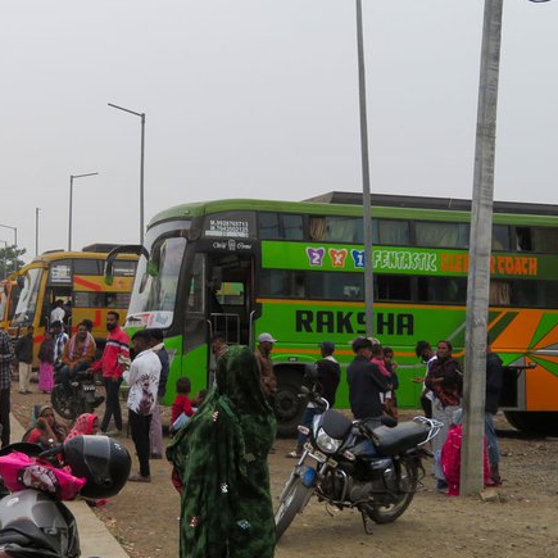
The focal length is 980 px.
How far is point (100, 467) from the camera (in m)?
4.09
